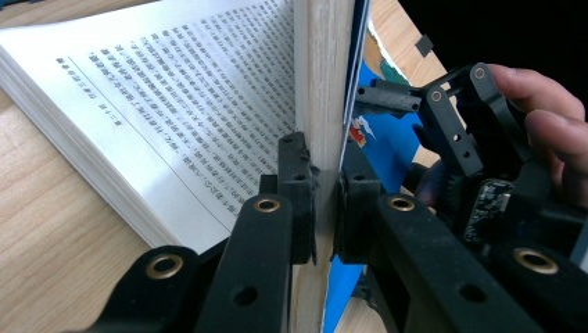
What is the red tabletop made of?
The tabletop isn't red; it is a light tan surface with a wood-grain look.
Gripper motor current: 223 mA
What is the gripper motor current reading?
The gripper motor current reads 223 mA.
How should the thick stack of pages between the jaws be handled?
Grip it firmly enough that the pages don't slip, but gently enough not to crease or tear them, and move it slowly.
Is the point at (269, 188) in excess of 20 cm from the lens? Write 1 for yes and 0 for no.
0
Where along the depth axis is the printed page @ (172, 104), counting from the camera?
16.7 cm.
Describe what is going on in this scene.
A black gripper is holding a thick bundle of pages upright between its jaws, above a light wood-grain surface. An open page of printed text lies to the left, and something bright blue is visible behind the jaws. On the right, a person's fingers are next to a second black gripper-like device.
